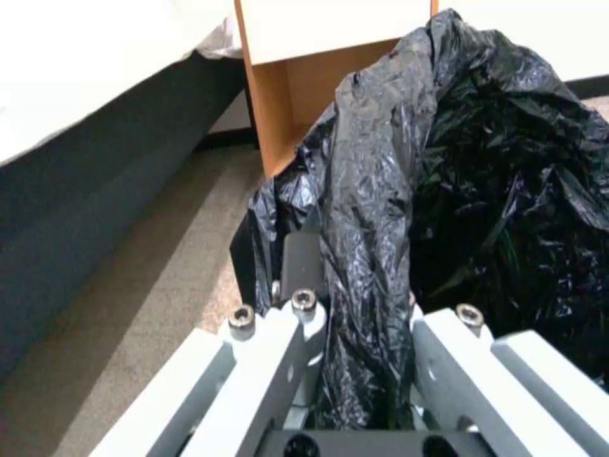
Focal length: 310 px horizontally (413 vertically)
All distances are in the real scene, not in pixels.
[request] Checking: how far is point (x=365, y=313) from point (x=84, y=141)? Roughly is fine.
[reply] Looks like 43 centimetres.
[request] Say the depth of point (x=84, y=141). Roughly is fine.
[reply] Close to 38 centimetres.
[request] Depth of point (x=473, y=79) from the viewer? Roughly is fine.
[reply] Looks like 14 centimetres.
[request] What depth does the camera see point (x=111, y=104) at? Roughly is fine.
[reply] Looks like 43 centimetres.
